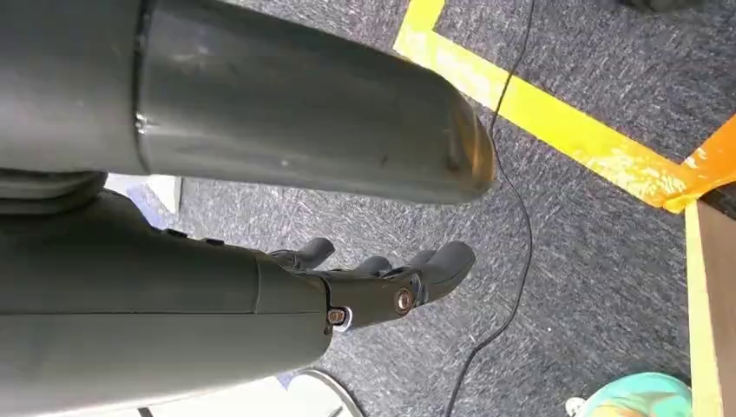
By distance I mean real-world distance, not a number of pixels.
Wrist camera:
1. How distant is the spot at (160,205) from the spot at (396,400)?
106.9 cm
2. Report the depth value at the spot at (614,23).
46.1 cm
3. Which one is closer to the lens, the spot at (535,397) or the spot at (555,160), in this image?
the spot at (555,160)
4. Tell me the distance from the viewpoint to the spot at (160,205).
137.5 cm
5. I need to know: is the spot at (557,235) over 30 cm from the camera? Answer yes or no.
yes
